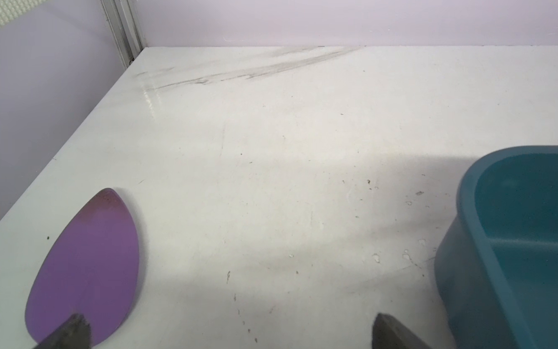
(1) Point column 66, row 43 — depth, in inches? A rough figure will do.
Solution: 12 inches.
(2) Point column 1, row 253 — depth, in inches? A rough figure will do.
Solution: 7 inches.
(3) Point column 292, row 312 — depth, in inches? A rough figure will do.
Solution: 7 inches.
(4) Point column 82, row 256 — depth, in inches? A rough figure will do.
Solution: 7 inches.
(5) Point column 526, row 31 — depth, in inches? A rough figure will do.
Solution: 15 inches.
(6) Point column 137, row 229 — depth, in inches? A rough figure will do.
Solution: 8 inches.
